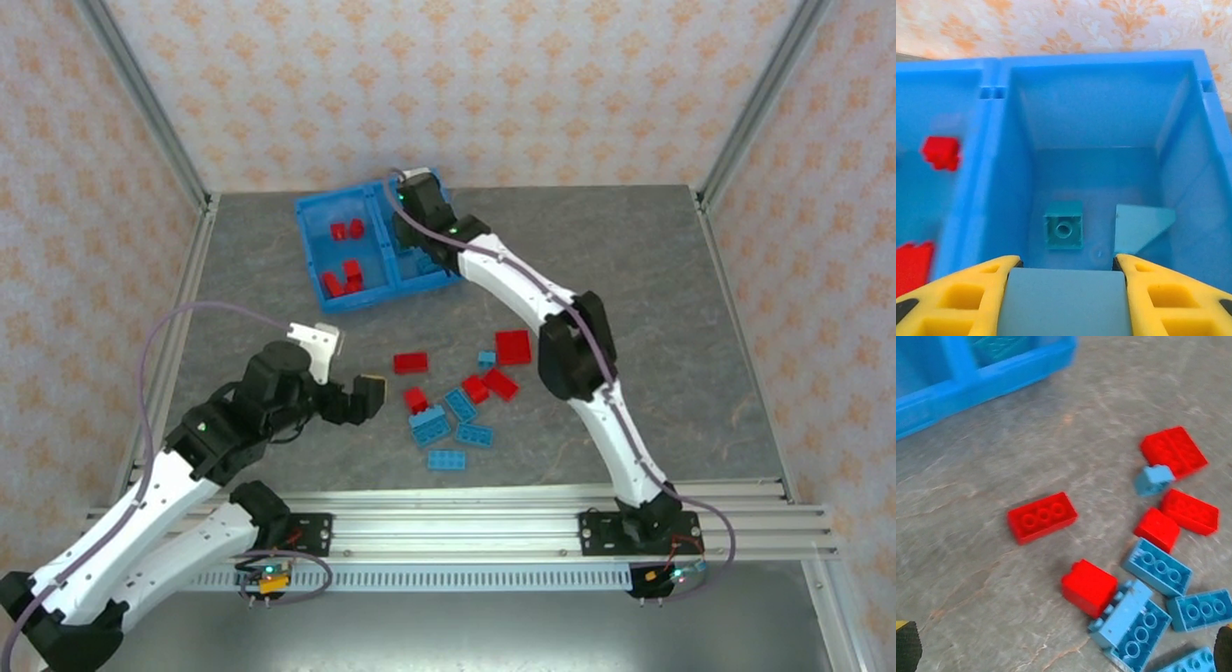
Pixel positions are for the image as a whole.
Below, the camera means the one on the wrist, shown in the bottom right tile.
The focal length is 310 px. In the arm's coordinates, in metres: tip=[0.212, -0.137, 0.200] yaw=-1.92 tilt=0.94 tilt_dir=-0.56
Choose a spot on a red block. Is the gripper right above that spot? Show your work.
Red block: at (1088, 586)
Spot straight below the gripper: (1010, 660)
Offset right in the image ≈ 0.059 m
Offset up in the image ≈ 0.058 m
Image right, in the arm's axes = (cos(yaw), sin(yaw)) = (cos(-1.92), sin(-1.92)) = (-0.342, -0.940)
Image up, in the arm's axes = (-sin(yaw), cos(yaw)) = (0.940, -0.342)
Move = offset right · image right + offset up · image up = 0.059 · (-0.342, -0.940) + 0.058 · (0.940, -0.342) = (0.034, -0.075) m
Goal = tip + move = (0.212, -0.137) + (0.034, -0.075) = (0.246, -0.212) m
Distance to move = √(0.034² + (-0.075)²) = 0.082 m
Lined up (within 0.02 m)? 0.082 ≥ 0.02, so no
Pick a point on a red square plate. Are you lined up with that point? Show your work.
Red square plate: at (1174, 452)
Spot straight below the gripper: (1010, 660)
Offset right in the image ≈ 0.181 m
Offset up in the image ≈ 0.236 m
Image right, in the arm's axes = (cos(yaw), sin(yaw)) = (cos(-1.92), sin(-1.92)) = (-0.342, -0.940)
Image up, in the arm's axes = (-sin(yaw), cos(yaw)) = (0.940, -0.342)
Move = offset right · image right + offset up · image up = 0.181 · (-0.342, -0.940) + 0.236 · (0.940, -0.342) = (0.160, -0.251) m
Goal = tip + move = (0.212, -0.137) + (0.160, -0.251) = (0.372, -0.388) m
Distance to move = √(0.160² + (-0.251)²) = 0.298 m
Lined up (within 0.02 m)? 0.298 ≥ 0.02, so no
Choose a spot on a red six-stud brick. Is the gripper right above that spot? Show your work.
Red six-stud brick: at (1042, 516)
Spot straight below the gripper: (1010, 660)
Offset right in the image ≈ 0.020 m
Offset up in the image ≈ 0.131 m
Image right, in the arm's axes = (cos(yaw), sin(yaw)) = (cos(-1.92), sin(-1.92)) = (-0.342, -0.940)
Image up, in the arm's axes = (-sin(yaw), cos(yaw)) = (0.940, -0.342)
Move = offset right · image right + offset up · image up = 0.020 · (-0.342, -0.940) + 0.131 · (0.940, -0.342) = (0.116, -0.064) m
Goal = tip + move = (0.212, -0.137) + (0.116, -0.064) = (0.328, -0.201) m
Distance to move = √(0.116² + (-0.064)²) = 0.132 m
Lined up (within 0.02 m)? 0.132 ≥ 0.02, so no
